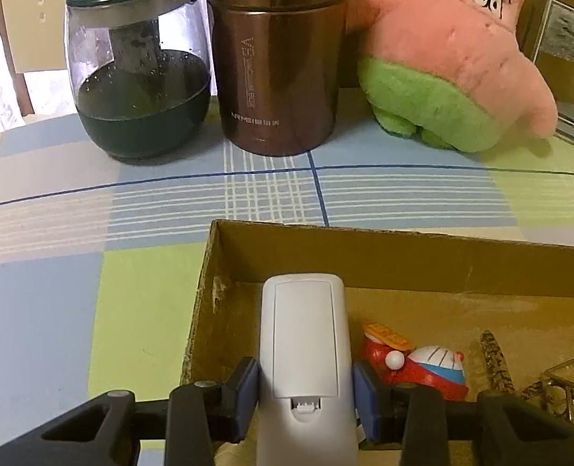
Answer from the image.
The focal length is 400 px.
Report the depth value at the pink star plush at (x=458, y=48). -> Somewhere near 10.8 in.
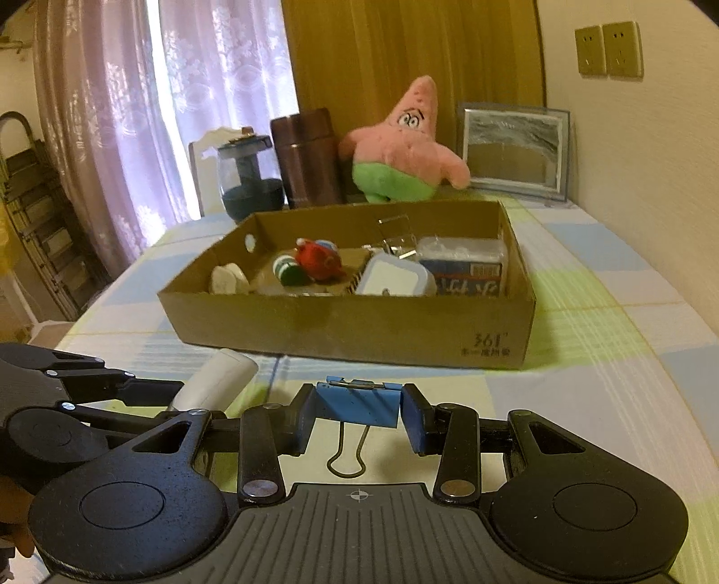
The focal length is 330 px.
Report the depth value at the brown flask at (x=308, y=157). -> Somewhere near 20.7 in.
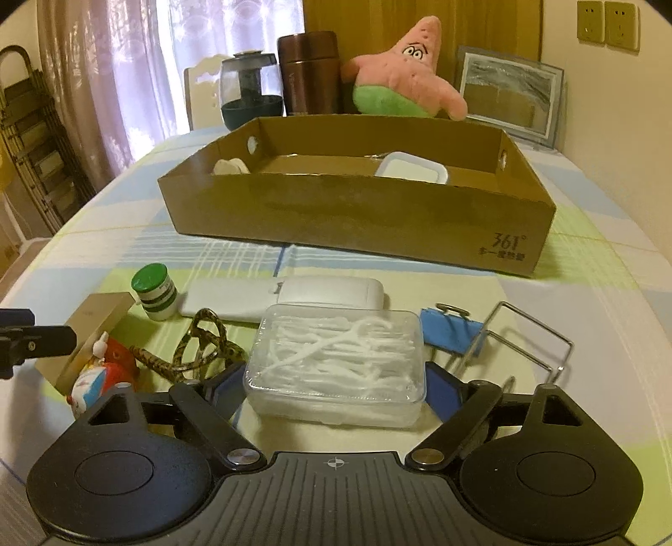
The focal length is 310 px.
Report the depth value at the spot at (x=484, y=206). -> Somewhere near 7.4 in.
